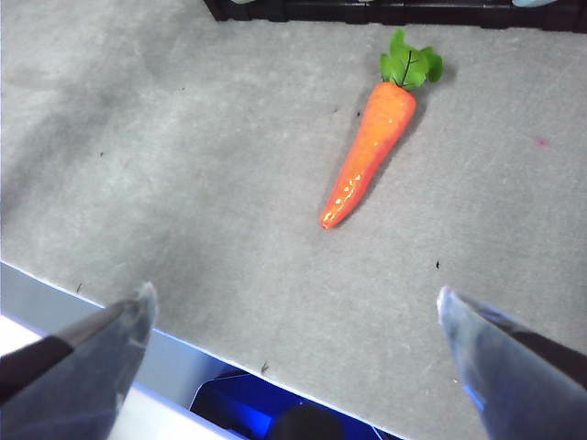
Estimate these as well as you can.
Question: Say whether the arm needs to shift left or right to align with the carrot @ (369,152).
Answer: It's right for the carrot @ (369,152).

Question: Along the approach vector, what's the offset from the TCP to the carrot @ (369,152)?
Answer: Close to 23.5 centimetres.

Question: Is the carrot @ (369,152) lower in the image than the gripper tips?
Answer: No.

